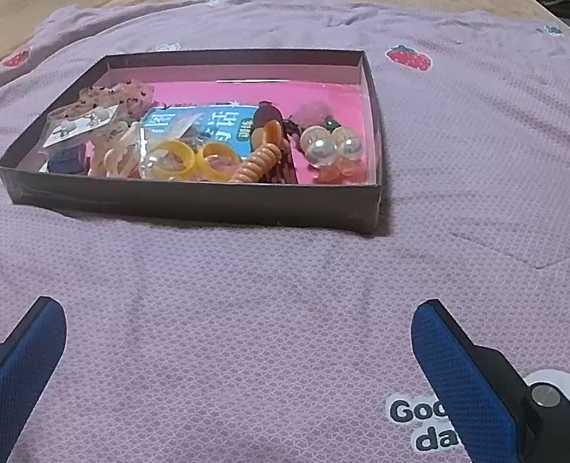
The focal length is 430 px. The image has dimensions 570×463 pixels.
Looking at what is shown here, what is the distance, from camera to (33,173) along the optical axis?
284mm

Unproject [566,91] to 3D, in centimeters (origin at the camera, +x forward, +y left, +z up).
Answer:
(41.0, -34.0, 15.1)

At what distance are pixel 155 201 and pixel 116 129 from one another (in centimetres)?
8.6

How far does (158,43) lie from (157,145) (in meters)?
0.300

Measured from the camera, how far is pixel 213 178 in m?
0.310

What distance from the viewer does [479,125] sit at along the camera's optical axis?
0.363 metres

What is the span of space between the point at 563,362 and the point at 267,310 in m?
0.178

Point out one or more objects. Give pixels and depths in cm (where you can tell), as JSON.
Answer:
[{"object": "shallow dark box", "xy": [187, 201], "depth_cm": 28.2}, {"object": "blue packet", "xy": [210, 124], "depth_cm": 38.2}, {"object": "orange spiral tie", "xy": [259, 161]}]

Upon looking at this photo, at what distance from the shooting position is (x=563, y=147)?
335 millimetres

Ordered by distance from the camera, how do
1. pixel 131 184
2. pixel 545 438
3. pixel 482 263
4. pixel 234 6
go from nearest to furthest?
pixel 545 438
pixel 482 263
pixel 131 184
pixel 234 6

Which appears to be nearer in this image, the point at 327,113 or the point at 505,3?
the point at 327,113

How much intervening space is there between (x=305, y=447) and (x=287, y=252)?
0.406ft

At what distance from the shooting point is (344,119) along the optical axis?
0.385 meters

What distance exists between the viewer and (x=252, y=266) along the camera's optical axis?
261 mm

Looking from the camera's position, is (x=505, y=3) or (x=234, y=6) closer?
(x=234, y=6)

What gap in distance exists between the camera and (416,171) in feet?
1.061

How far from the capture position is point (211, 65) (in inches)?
17.42

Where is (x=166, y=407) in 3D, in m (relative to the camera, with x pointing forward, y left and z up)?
(0.199, 0.057, -0.090)
